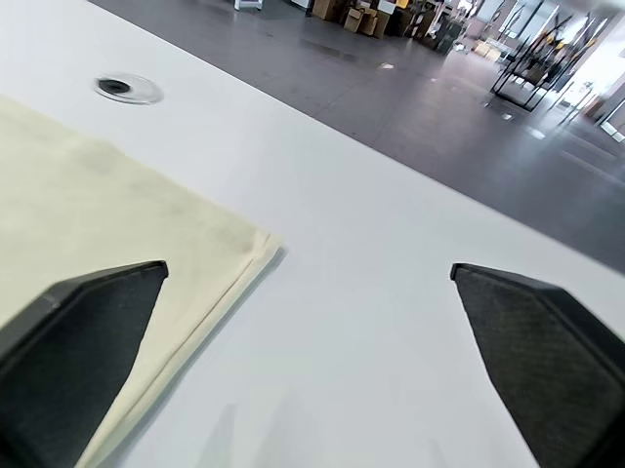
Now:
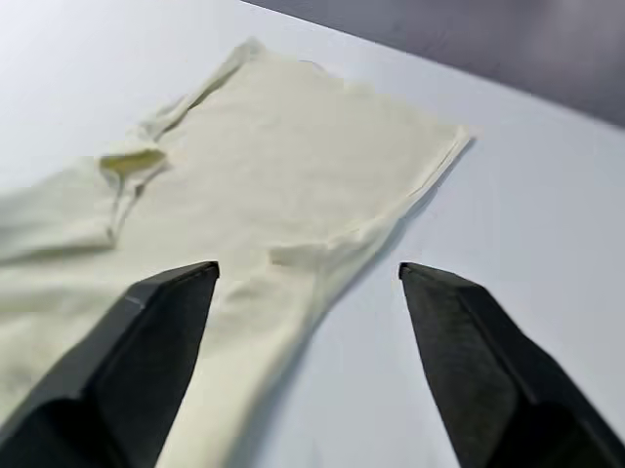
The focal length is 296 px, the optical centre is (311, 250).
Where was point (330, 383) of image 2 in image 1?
out of view
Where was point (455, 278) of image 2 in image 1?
on the gripper
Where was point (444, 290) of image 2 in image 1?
on the gripper
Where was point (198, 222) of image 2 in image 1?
out of view
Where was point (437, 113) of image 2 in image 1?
[294, 168]
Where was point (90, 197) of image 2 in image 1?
out of view
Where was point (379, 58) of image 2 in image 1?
[236, 97]
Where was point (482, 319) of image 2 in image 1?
on the gripper
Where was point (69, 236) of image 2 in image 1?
out of view
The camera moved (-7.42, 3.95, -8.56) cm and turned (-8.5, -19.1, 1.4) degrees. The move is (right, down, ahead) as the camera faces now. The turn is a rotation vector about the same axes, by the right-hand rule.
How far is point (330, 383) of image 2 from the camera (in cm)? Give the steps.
Same point in image 1: out of view, so can't triangulate
Depth ≈ 18.3 cm
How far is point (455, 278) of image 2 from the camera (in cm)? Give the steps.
Same point in image 1: it moves with the camera, so can't triangulate
Depth ≈ 7.9 cm
